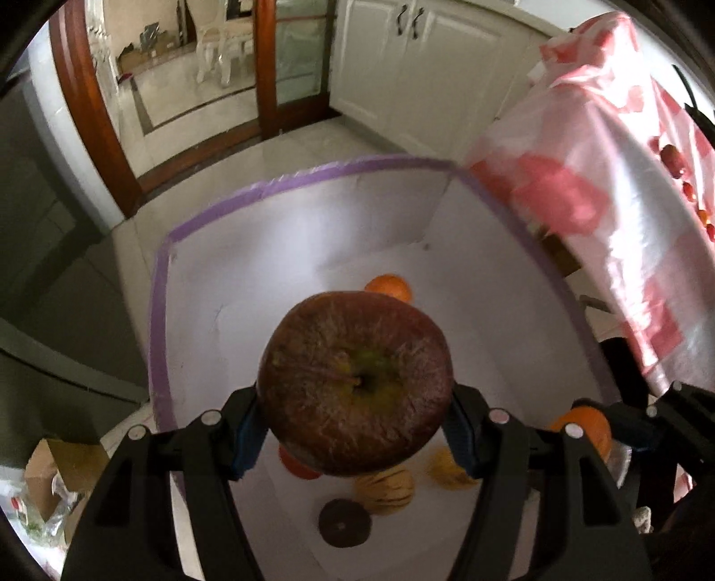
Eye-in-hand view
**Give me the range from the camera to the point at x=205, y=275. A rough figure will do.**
About 20 cm from the camera.

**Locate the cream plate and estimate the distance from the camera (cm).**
The camera can't see the cream plate from here.

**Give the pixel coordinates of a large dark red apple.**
x=355, y=384

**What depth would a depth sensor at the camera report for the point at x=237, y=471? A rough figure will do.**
It's roughly 6 cm from the lens.

